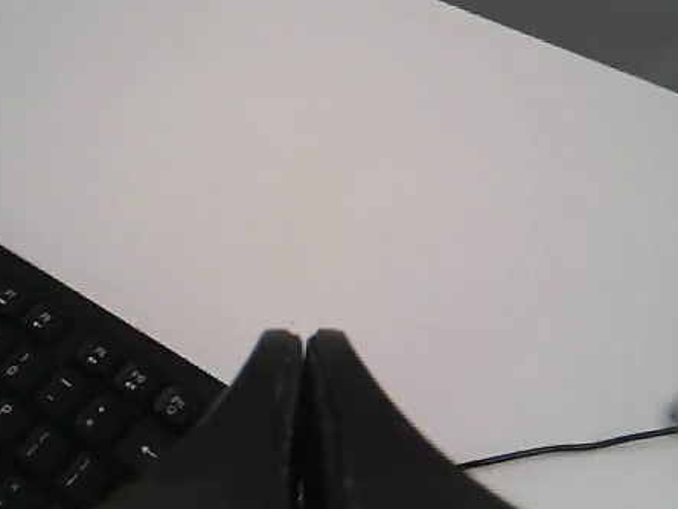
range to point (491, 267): 39.3cm
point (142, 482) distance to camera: 7.3cm
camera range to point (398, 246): 39.2cm
